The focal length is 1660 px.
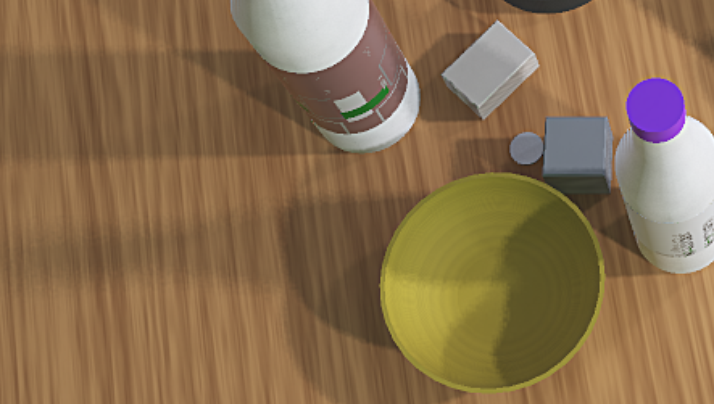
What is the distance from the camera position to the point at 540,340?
3.478 feet

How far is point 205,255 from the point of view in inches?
44.92

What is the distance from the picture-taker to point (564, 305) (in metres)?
1.06

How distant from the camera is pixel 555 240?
1070mm

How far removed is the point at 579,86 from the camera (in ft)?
3.65

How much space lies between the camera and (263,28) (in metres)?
0.95

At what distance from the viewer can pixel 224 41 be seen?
118.6cm

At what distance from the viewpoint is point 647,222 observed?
96.3 cm

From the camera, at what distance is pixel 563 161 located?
105.6 cm
